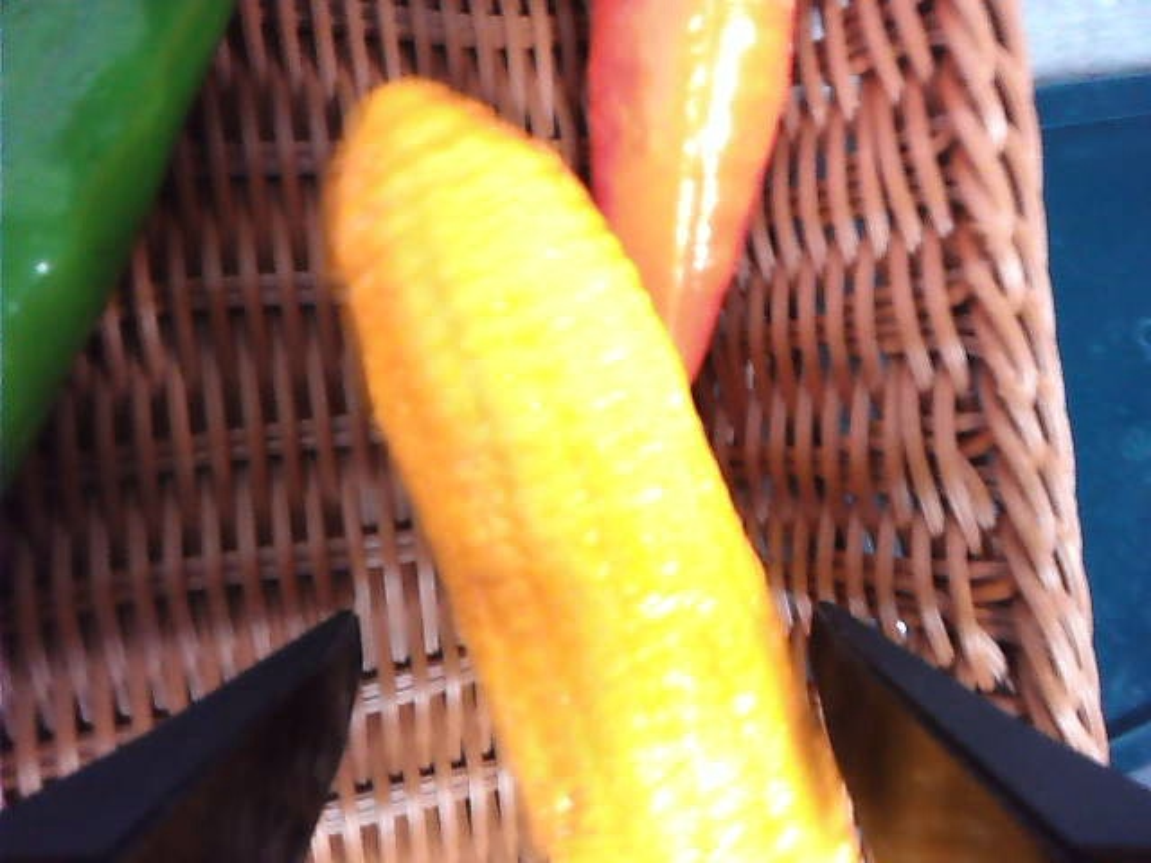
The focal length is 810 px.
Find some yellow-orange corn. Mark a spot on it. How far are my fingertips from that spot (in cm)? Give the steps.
Where the fingertips would meet: pixel (595, 628), depth ≈ 12.3 cm
Yellow-orange corn: pixel (560, 542), depth ≈ 11.2 cm
Ahead = object depth - fingertip depth = 11.2 - 12.3 = -1.1 cm
Right of the fingertips ≈ -0.5 cm
Down from the fingertips ≈ -1.5 cm
Total distance = √(ahead² + right² + down²) = √((-1.1)² + (-0.5)² + (-1.5)²) = 1.9 cm
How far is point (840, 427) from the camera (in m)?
0.14
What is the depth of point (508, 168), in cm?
11.3
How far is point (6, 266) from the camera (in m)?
0.10
